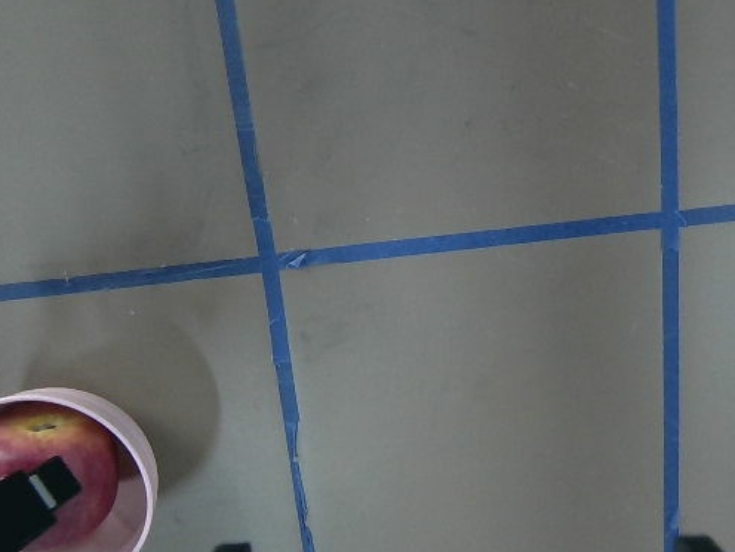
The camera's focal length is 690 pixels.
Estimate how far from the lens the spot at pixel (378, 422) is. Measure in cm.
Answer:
about 42.9 centimeters
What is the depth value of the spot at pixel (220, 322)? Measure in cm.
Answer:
about 42.0 centimeters
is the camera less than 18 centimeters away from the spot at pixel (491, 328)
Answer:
no
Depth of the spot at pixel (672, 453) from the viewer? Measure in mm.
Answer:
about 427 millimeters
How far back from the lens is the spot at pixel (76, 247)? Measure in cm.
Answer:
about 41.4 centimeters
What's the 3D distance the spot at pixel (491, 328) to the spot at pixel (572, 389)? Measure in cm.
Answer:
about 6.6 centimeters
